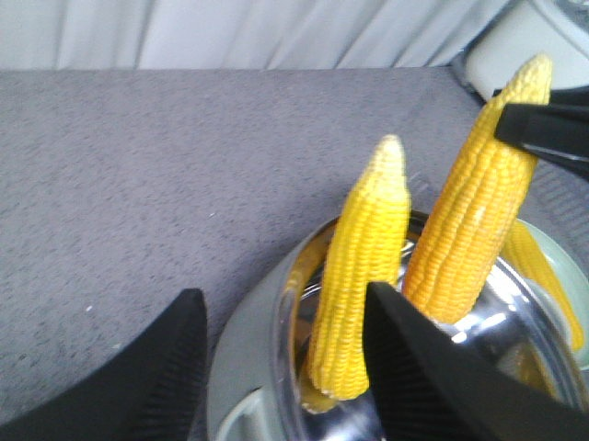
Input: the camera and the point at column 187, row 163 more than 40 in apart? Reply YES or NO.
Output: NO
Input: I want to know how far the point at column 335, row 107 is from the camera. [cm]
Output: approx. 62.1 cm
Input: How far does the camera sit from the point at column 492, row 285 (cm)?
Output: approx. 36.0 cm
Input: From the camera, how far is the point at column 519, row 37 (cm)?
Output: approx. 72.0 cm
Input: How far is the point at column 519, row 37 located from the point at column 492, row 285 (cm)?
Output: approx. 52.3 cm
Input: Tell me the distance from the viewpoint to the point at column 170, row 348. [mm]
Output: approx. 85 mm
